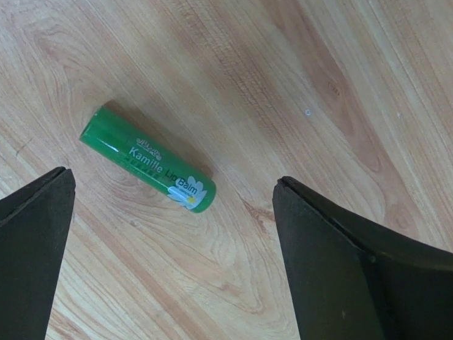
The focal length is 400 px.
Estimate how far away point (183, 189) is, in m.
0.18
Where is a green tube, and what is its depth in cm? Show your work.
Location: (112, 136)
Opposite edges: (89, 122), (212, 201)
Span in the image = sqrt((212 - 89)^2 + (201 - 122)^2) = 146 px
Real span: about 6.7 cm
Distance = focal length * real span / span in the image = 400 * 6.7 / 146 = 18.4 cm
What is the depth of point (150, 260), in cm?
22.0
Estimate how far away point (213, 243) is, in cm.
21.6
